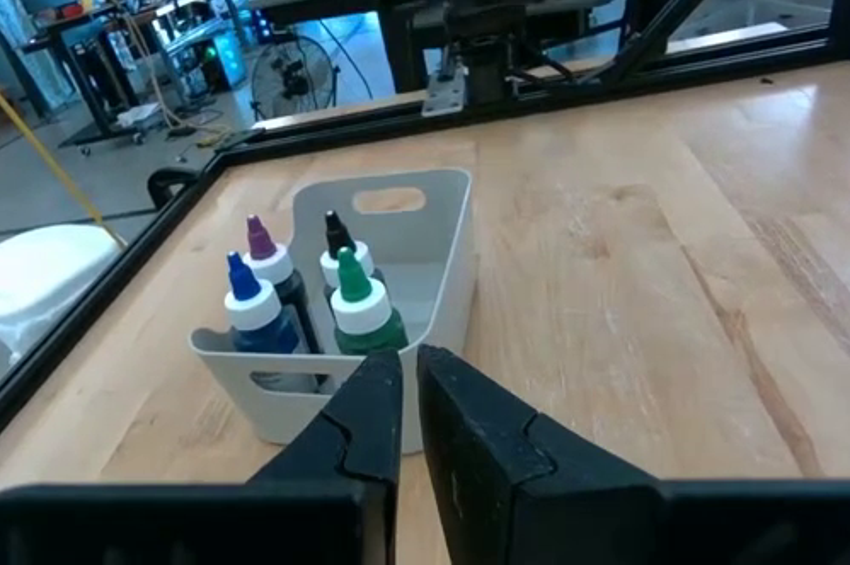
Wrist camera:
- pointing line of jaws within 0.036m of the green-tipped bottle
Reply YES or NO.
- NO.
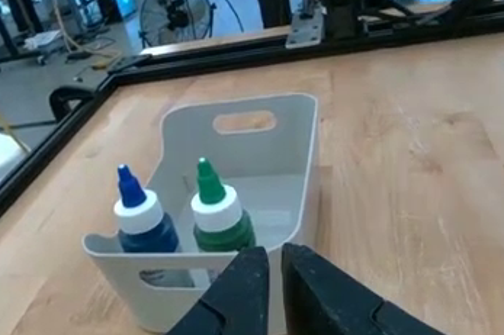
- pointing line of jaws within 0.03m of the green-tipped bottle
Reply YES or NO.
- NO.
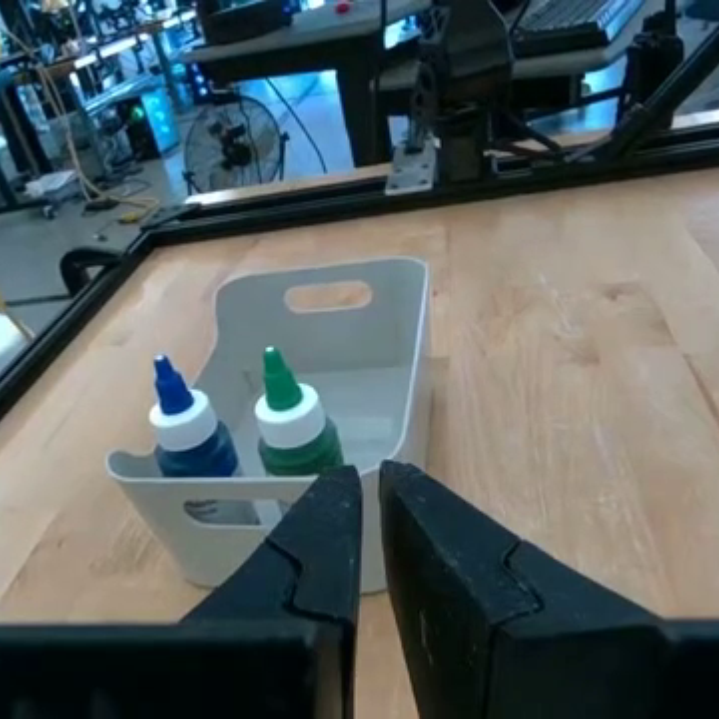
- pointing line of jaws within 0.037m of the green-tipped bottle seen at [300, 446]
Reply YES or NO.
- NO.
